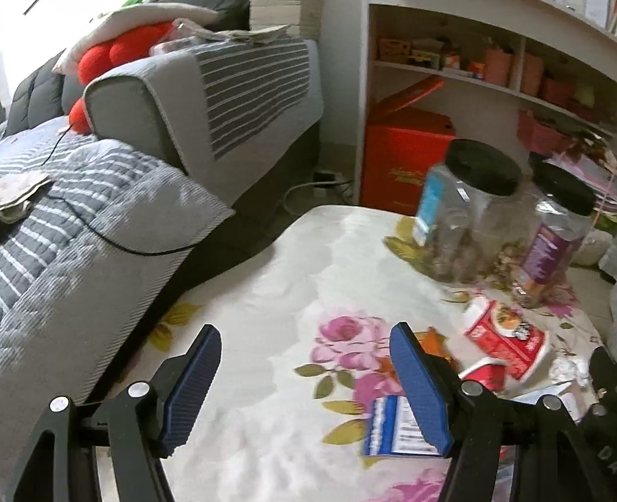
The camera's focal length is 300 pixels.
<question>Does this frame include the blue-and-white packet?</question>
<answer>Yep</answer>
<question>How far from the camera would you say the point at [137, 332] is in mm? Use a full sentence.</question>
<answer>The point at [137, 332] lies at roughly 291 millimeters from the camera.</answer>
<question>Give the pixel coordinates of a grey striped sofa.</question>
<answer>[70, 205]</answer>
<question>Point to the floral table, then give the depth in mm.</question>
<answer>[273, 283], 366 millimeters</answer>
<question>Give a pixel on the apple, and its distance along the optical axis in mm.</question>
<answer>I can't tell, because I don't see any apple.</answer>
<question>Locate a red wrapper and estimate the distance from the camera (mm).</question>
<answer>[506, 341], 239 millimeters</answer>
